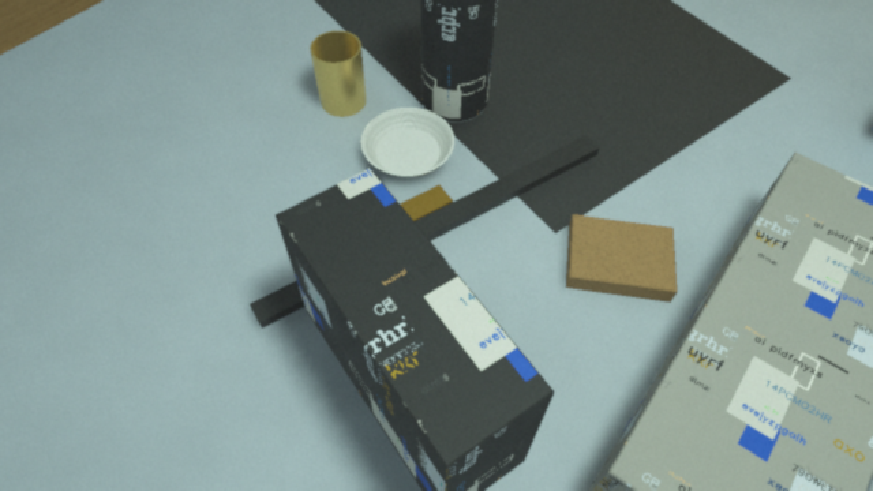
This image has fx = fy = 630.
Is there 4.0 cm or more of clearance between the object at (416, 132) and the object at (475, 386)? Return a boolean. True
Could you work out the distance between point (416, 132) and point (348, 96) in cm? 5.9 cm
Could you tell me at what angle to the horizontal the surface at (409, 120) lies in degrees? 53 deg
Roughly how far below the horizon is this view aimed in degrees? 56 deg
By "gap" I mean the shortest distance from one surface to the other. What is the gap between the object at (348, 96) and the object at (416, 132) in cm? 2.5 cm
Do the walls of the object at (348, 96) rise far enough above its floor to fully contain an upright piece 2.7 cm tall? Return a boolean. True
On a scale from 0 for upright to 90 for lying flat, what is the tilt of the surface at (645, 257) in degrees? 90 deg
